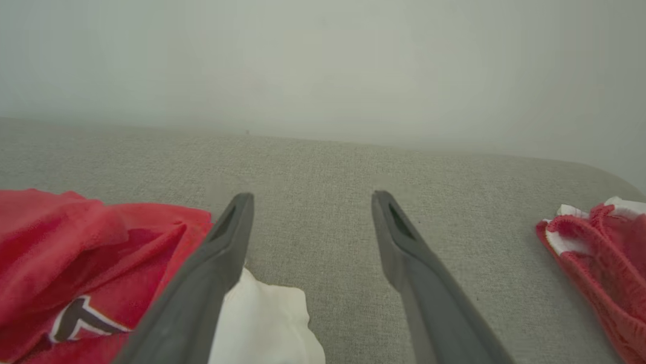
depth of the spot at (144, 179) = 29 centimetres
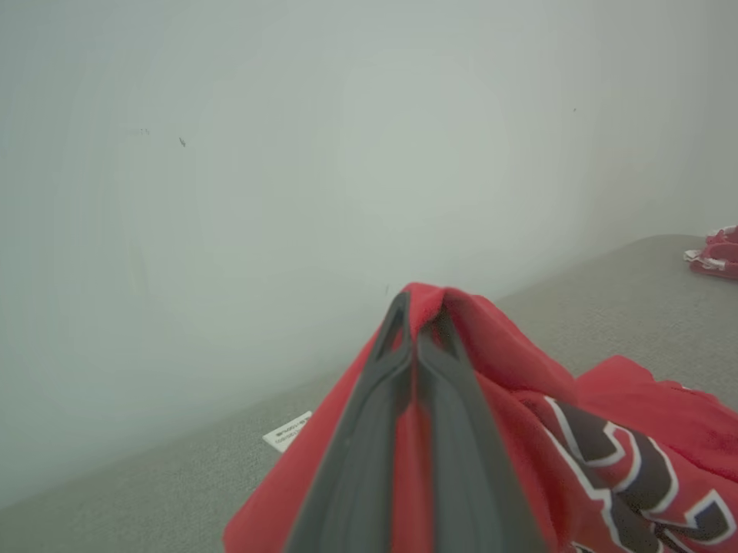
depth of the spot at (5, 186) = 38 centimetres
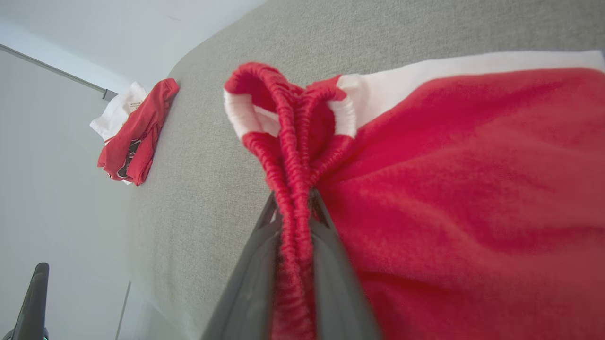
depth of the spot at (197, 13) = 55 centimetres
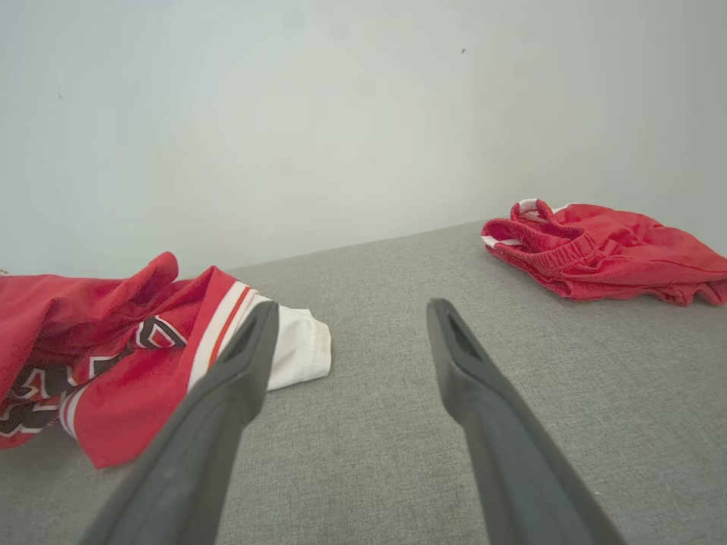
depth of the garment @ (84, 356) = 23 centimetres
